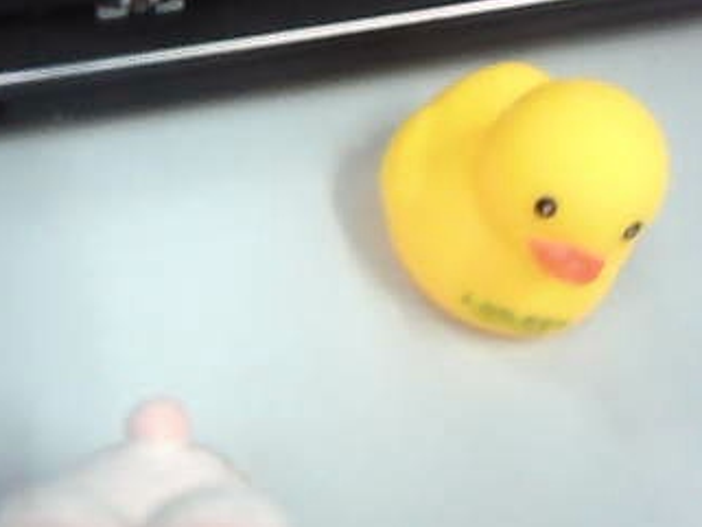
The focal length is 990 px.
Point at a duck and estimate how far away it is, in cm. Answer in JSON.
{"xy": [523, 182], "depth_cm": 15.0}
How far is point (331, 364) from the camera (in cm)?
16.1
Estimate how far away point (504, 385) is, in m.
0.168
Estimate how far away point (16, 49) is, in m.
0.156
